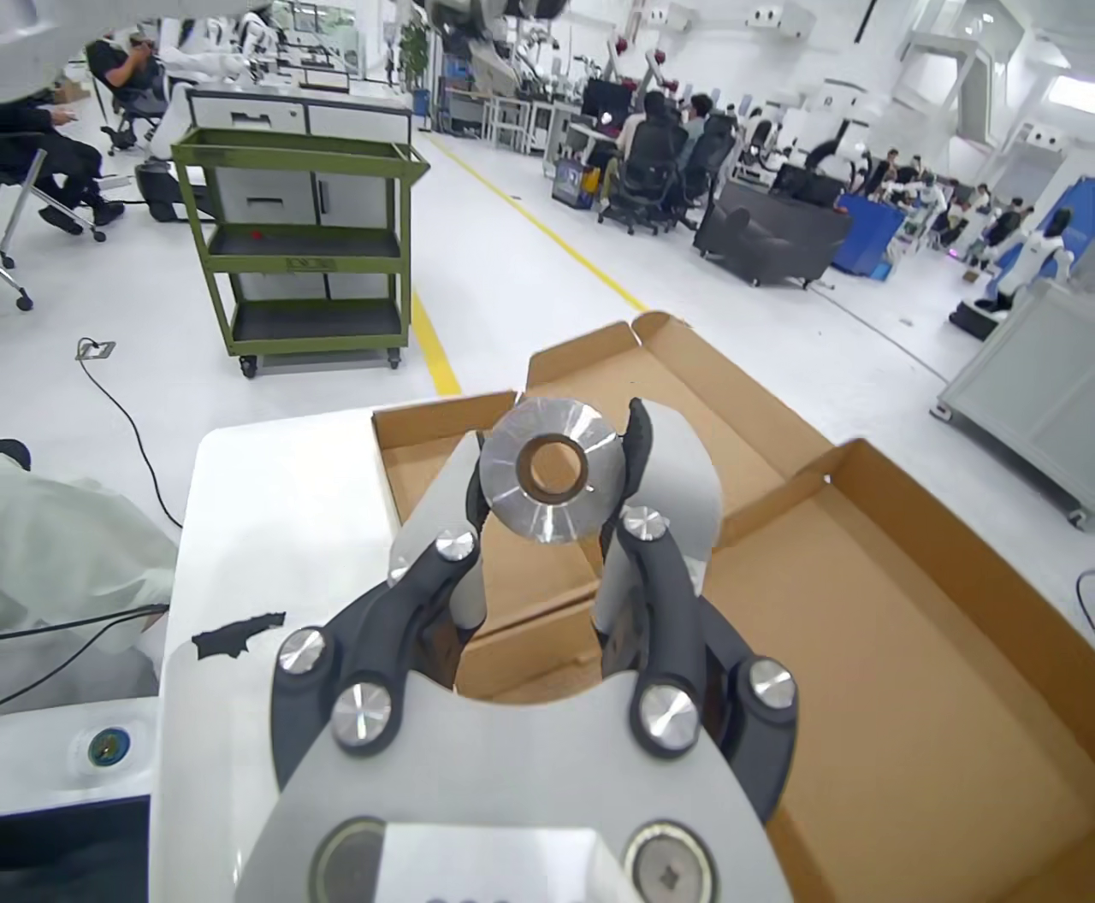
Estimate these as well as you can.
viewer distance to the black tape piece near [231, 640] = 30 centimeters
